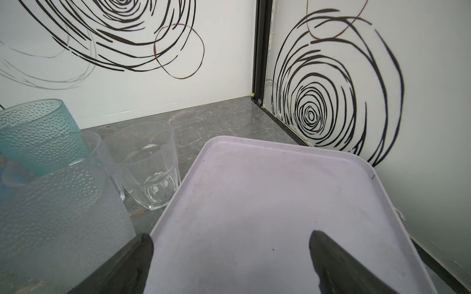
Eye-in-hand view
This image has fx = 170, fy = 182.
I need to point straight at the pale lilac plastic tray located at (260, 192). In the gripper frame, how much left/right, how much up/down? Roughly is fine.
Right 5 cm, down 8 cm
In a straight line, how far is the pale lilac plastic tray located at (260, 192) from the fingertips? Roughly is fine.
Approximately 15 cm
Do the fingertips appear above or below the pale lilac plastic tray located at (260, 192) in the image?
Below
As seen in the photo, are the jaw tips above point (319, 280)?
Yes
